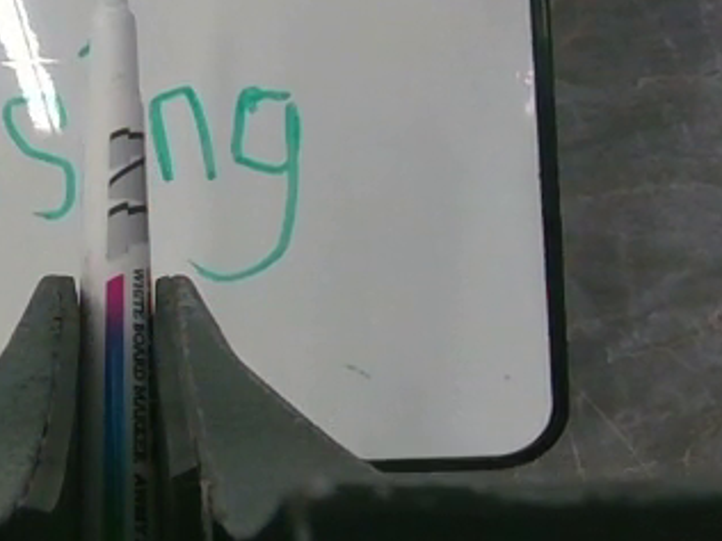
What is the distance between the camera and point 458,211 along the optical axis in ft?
1.15

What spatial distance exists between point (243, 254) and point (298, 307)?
28 mm

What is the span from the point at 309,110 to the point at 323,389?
0.10 meters

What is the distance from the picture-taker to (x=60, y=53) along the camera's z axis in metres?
0.33

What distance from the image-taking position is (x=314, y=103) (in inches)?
13.18

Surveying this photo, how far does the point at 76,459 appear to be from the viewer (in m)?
0.08

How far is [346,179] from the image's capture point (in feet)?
1.13

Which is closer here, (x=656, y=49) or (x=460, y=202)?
(x=460, y=202)

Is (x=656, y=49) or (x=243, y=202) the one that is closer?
(x=243, y=202)

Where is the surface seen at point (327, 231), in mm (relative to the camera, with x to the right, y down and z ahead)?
(-12, -14, 352)

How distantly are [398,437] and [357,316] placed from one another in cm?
5.0

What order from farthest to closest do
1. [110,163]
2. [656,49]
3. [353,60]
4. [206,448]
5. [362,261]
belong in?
[656,49] → [362,261] → [353,60] → [110,163] → [206,448]

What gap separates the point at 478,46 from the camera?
32.8 centimetres

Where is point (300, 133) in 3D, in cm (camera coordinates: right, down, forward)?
(-2.1, -4.7, 33.8)

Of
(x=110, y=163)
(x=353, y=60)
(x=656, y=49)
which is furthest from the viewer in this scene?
(x=656, y=49)

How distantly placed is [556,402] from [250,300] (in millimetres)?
113

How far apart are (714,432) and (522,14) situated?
0.18 metres

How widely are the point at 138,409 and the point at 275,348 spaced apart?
0.897ft

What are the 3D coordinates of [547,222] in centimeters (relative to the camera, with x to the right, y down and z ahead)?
(6.0, -1.7, 35.2)

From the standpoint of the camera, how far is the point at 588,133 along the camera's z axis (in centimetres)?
46.8

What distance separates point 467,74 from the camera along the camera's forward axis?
1.089 ft

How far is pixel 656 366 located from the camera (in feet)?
1.39

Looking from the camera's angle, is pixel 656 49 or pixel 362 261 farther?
pixel 656 49
